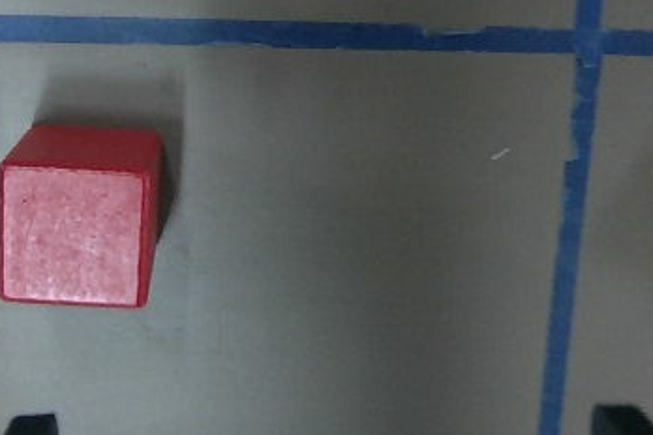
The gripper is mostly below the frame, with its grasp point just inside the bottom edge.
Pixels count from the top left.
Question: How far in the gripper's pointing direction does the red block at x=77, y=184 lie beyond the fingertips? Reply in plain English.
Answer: Looking down the gripper's axis, the fingertips are behind the red block at x=77, y=184 by 12.3 centimetres.

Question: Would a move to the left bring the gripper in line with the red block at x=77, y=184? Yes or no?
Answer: yes

